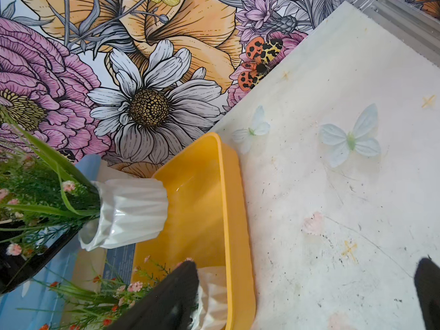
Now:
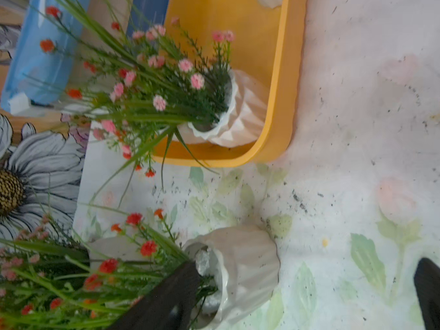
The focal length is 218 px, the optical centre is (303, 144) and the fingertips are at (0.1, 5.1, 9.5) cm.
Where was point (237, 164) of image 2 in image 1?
out of view
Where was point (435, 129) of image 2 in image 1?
[347, 262]
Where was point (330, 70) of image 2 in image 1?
[271, 237]
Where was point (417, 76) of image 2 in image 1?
[325, 226]
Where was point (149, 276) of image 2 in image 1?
out of view
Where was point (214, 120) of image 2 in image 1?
[189, 322]
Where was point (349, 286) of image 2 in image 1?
out of view
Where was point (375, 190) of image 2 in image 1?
[328, 329]
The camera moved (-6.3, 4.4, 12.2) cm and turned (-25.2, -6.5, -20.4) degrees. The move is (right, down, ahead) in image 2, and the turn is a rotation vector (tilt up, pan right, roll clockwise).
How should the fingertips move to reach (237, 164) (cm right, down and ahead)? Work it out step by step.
In image 1: out of view, so can't triangulate
Depth ≈ 22.8 cm
Right of the camera ≈ -6.9 cm
Down from the camera ≈ 1.9 cm
Offset = (right, down, depth) - fingertips = (-6.9, 1.9, 22.8) - (0.1, 5.1, 9.5) = (-7.0, -3.2, 13.3) cm
Between the fingers? no
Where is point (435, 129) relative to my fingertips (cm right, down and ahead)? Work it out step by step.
In image 1: (347, 262)
Lens distortion: small
Corrected for the turn = (347, 262) rotated by (25.2, 6.5, 20.4) degrees = (342, 170)
Disparity in x = 342 - 435 = -93 px
Pixels from centre = 342 - 303 = 39 px
Depth = (focal length × move right - pixels from centre × move ahead) / disparity = (218 × (-6.3) - 39 × 12.2) / (-93) = (-1373.4 - 475.8) / (-93) = -1849.2 / (-93) = 19.9 cm
Right of the camera = (x - centre x) × depth / focal length = (435 - 303) × 19.9 / 218 = 12.0 cm
Down from the camera = (y - centre y) × depth / focal length = (129 - 144) × 19.9 / 218 = -1.4 cm
Offset = (right, down, depth) - fingertips = (12.0, -1.4, 19.9) - (0.1, 5.1, 9.5) = (11.9, -6.5, 10.4) cm
Between the fingers? no
